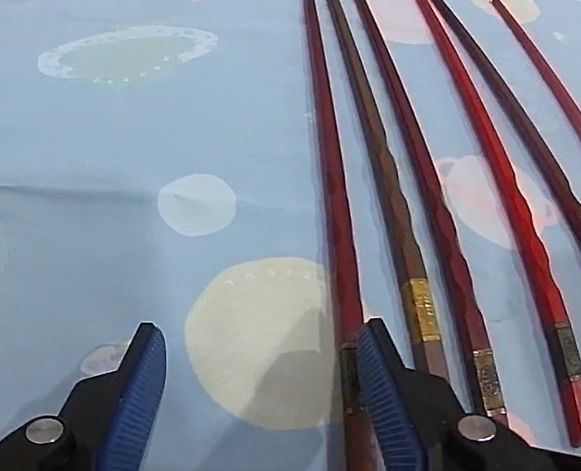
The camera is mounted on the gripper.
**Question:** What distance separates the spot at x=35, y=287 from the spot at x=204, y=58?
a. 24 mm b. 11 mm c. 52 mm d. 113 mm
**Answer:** d

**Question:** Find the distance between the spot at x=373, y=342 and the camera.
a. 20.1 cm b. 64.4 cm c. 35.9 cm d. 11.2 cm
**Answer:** d

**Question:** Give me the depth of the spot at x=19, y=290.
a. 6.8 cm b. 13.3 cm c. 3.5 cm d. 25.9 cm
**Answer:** b

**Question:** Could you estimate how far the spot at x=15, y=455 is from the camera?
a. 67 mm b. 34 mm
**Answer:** a

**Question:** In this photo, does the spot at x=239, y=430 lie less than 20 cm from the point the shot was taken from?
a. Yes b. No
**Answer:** a

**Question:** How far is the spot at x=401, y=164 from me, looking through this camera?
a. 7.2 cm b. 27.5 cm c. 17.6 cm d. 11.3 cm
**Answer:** c

